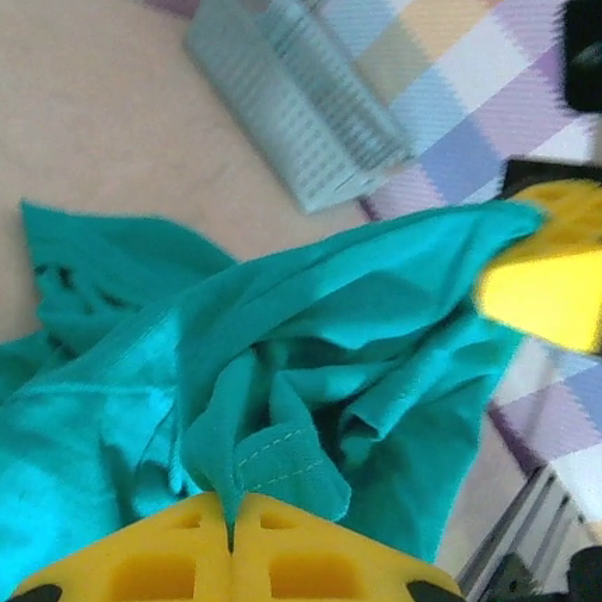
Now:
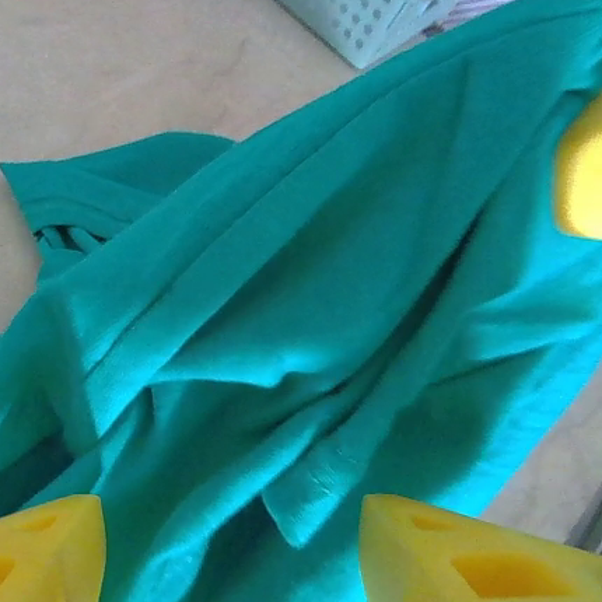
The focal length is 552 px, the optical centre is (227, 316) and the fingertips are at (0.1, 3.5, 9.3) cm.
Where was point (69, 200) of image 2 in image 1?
[74, 248]
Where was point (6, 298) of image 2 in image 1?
out of view
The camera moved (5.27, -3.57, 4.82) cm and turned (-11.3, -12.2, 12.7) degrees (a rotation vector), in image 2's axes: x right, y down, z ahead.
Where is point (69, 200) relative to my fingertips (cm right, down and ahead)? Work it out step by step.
Same point in image 1: (74, 248)
Lens distortion: small
Corrected for the turn = (74, 248) rotated by (11.3, 12.2, -12.7) degrees = (168, 162)
Shift in x = 168 - 69 = 99 px
Pixels from centre = 168 - 227 = -59 px
Depth = (focal length * move right - pixels from centre * move ahead) / shift = (552 * 5.27 - (-59) * 4.82) / 99 = (2909.04 - (-284.38)) / 99 = 3193.42 / 99 = 32.3 cm
Right of the camera = (x - centre x) * depth / focal length = (69 - 227) * 32.3 / 552 = -9.2 cm
Down from the camera = (y - centre y) * depth / focal length = (200 - 316) * 32.3 / 552 = -6.8 cm
Offset = (right, down, depth) - fingertips = (-9.2, -6.8, 32.3) - (0.1, 3.5, 9.3) = (-9.3, -10.3, 23.0) cm
Between the fingers? no
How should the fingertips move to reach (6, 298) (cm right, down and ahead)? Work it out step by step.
Same point in image 1: out of view, so can't triangulate
Depth: about 30.5 cm
Right of the camera = (x - centre x) * depth / focal length = (6 - 227) * 30.5 / 552 = -12.2 cm
Down from the camera = (y - centre y) * depth / focal length = (298 - 316) * 30.5 / 552 = -1.0 cm
Offset = (right, down, depth) - fingertips = (-12.2, -1.0, 30.5) - (0.1, 3.5, 9.3) = (-12.3, -4.5, 21.2) cm
Between the fingers? no
